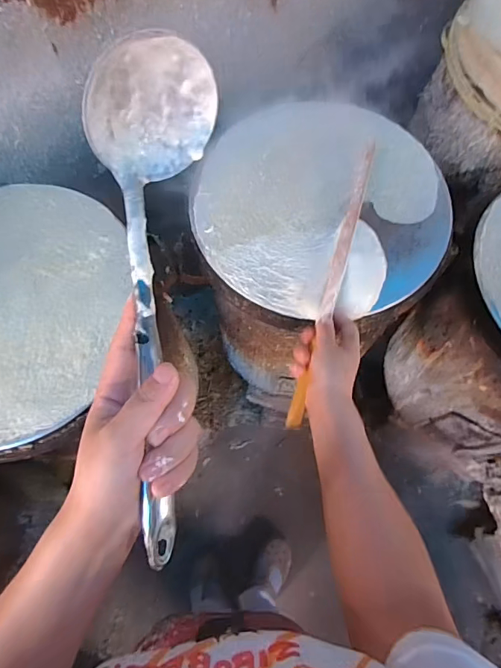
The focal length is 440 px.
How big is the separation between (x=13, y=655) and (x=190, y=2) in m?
0.922

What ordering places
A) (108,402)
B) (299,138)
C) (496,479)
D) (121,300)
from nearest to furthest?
(108,402)
(121,300)
(299,138)
(496,479)

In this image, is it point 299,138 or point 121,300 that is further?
point 299,138

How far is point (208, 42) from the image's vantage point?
32.78 inches

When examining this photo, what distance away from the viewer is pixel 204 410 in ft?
4.620

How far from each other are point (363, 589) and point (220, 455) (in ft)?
3.461

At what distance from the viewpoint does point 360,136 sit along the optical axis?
25.58 inches

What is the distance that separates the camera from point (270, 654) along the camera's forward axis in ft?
1.034

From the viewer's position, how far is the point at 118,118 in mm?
295

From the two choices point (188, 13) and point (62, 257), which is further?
point (188, 13)

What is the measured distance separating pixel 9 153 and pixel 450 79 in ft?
2.616

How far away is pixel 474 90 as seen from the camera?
2.457 ft

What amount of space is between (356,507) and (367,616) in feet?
0.287

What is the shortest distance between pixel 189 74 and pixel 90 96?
7.0 cm

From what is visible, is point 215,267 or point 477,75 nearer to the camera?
point 215,267

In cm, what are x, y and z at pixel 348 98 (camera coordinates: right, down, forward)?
(14.8, -35.7, 65.9)

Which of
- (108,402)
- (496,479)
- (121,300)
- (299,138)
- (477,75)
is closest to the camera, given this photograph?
(108,402)

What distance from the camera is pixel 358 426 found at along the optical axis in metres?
0.456

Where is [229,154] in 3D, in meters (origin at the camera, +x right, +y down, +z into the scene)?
(-0.031, -0.267, 0.649)

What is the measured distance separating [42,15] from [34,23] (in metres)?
0.016

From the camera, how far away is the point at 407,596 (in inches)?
14.19

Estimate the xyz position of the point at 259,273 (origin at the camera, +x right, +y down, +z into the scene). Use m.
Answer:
(0.012, -0.083, 0.596)

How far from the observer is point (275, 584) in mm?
1208
